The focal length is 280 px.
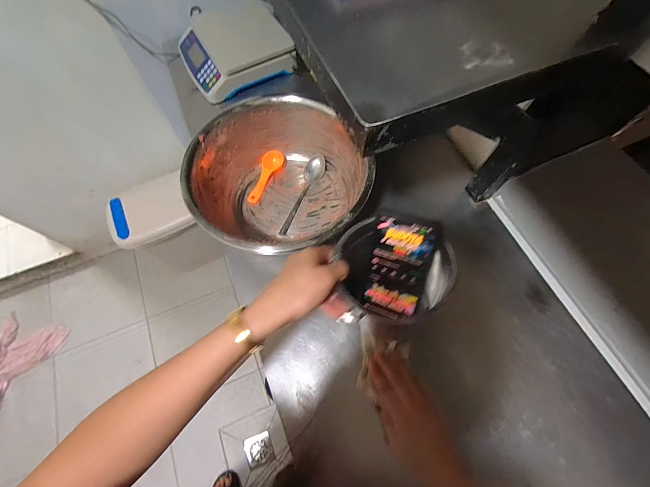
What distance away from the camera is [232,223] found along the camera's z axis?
0.530m

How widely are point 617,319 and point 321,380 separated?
50.2 cm

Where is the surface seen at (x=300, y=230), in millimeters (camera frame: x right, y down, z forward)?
(-45, -25, 521)

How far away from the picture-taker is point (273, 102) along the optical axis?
1.603 ft

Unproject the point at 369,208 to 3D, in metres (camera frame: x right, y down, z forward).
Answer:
(0.089, -0.070, 0.564)

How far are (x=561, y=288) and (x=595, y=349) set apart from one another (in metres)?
0.100

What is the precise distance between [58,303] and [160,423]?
56.50 inches

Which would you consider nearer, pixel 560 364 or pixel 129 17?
pixel 560 364

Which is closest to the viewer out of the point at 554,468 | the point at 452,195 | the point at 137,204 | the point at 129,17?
the point at 554,468

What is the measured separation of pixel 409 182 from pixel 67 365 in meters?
1.603

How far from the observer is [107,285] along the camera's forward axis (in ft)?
4.211

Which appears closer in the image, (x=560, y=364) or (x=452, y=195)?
(x=560, y=364)

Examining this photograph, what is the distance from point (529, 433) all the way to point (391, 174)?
458 mm

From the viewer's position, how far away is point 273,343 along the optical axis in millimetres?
451

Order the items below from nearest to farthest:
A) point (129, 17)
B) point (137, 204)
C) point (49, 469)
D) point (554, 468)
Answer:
point (49, 469)
point (554, 468)
point (129, 17)
point (137, 204)

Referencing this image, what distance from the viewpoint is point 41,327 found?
122.9cm

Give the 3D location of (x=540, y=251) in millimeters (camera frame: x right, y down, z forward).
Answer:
(389, 14, 512)

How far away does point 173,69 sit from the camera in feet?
2.250

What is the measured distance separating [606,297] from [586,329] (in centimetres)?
8.9

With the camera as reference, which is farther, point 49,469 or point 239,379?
point 239,379

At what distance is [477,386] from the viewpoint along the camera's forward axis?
0.424m

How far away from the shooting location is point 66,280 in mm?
1289

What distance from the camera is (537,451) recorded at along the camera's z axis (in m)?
0.388
